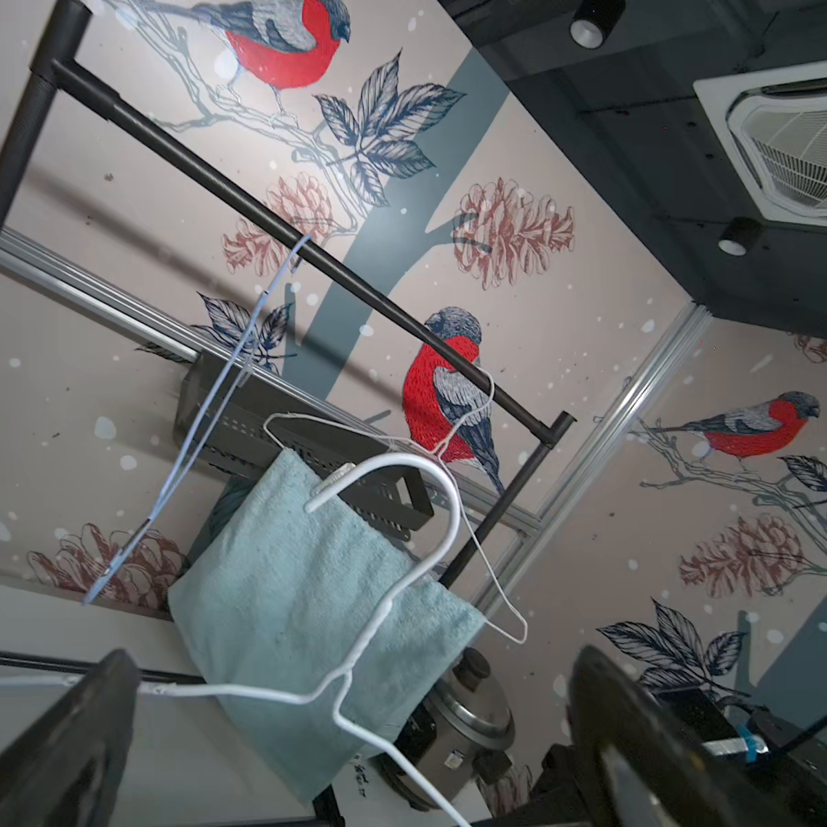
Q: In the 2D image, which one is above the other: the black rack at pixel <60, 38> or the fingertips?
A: The black rack at pixel <60, 38>
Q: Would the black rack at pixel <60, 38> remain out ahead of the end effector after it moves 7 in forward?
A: Yes
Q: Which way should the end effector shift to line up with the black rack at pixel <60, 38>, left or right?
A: Left
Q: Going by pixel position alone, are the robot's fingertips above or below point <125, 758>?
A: Above
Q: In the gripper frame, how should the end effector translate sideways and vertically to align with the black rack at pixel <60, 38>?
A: Left by 7.0 in, up by 5.8 in
